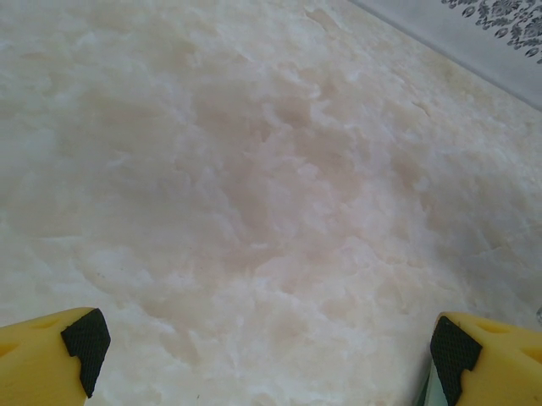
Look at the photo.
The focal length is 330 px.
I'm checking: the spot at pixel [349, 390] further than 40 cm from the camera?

No

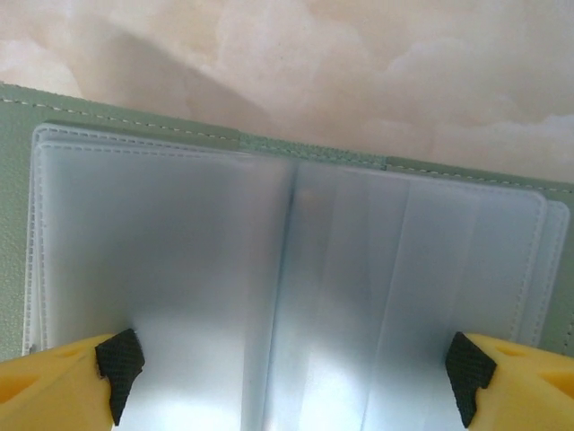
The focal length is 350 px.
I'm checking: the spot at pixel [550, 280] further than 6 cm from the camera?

Yes

